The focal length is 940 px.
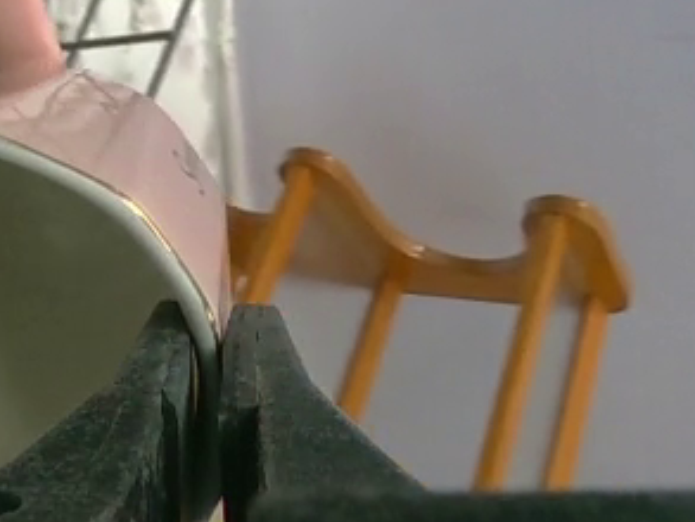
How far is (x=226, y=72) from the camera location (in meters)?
0.707

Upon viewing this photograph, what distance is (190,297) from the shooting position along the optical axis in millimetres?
126

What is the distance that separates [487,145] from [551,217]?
158mm

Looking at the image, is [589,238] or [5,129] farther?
[589,238]

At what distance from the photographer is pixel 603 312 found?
1.808ft

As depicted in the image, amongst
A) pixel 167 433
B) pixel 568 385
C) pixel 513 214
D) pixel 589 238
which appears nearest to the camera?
pixel 167 433

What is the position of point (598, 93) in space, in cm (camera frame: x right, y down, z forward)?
(15.4, -10.4, 58.7)

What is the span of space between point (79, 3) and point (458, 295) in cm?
30.5

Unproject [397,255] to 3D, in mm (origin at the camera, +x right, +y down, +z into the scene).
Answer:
(30, -4, 584)

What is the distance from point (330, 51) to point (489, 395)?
0.268m

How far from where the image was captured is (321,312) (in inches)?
23.45

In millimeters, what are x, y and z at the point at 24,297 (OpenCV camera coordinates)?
(-60, 7, 170)

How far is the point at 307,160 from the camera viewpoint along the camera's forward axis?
0.520 metres

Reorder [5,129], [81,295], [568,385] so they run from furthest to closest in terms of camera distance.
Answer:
[568,385] → [81,295] → [5,129]

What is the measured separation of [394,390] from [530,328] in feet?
0.823

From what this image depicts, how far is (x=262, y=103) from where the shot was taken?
2.350ft

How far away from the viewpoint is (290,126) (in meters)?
0.709

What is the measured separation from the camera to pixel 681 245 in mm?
583

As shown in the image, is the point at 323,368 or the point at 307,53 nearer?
the point at 323,368

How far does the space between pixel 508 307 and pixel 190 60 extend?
0.285 meters

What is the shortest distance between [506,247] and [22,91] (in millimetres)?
528

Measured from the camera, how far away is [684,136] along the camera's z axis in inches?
22.36

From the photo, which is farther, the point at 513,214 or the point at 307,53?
the point at 307,53
